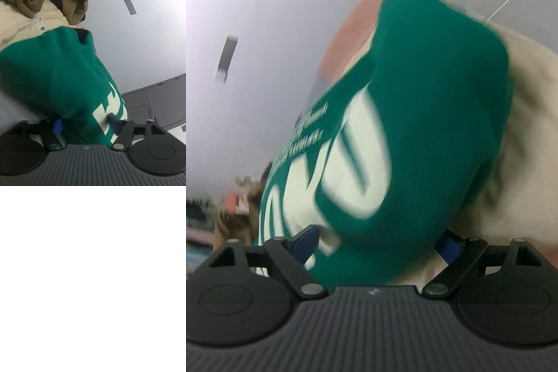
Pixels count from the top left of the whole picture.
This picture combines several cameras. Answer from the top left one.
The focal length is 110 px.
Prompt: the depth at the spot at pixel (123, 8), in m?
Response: Estimated at 1.122 meters.

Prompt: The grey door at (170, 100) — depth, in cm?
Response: Roughly 147.3 centimeters from the viewpoint.

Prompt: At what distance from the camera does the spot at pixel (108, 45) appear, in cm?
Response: Its depth is about 151.4 centimeters.

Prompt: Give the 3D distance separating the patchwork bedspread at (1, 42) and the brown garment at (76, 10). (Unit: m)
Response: It comes to 0.375 meters.

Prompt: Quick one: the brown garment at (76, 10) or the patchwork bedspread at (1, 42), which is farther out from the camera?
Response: The brown garment is further.

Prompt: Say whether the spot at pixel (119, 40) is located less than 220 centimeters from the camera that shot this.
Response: yes

